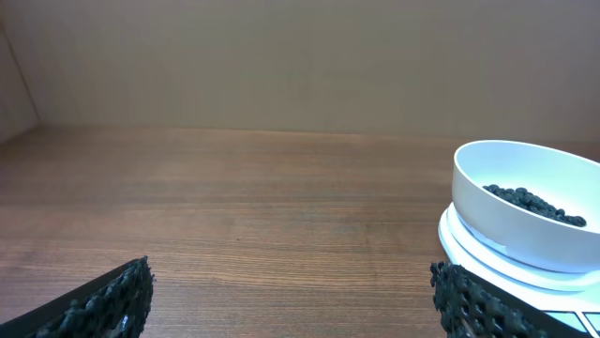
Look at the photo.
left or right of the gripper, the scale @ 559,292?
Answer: right
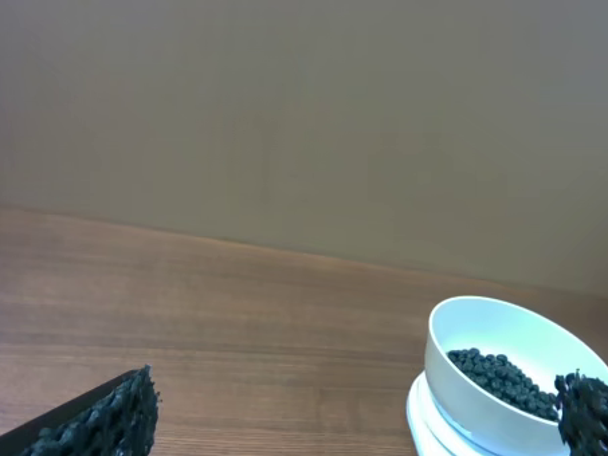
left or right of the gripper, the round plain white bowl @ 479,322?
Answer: right
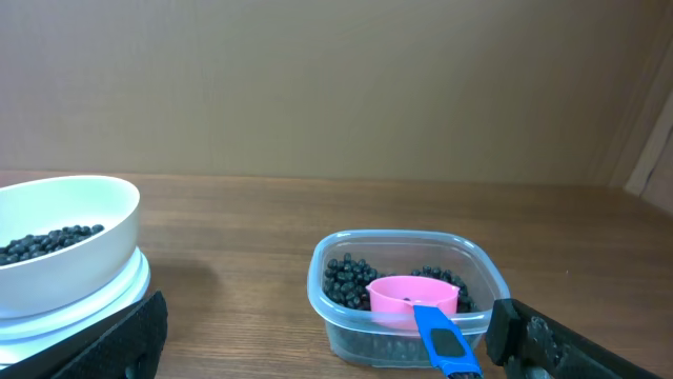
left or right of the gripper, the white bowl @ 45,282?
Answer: left
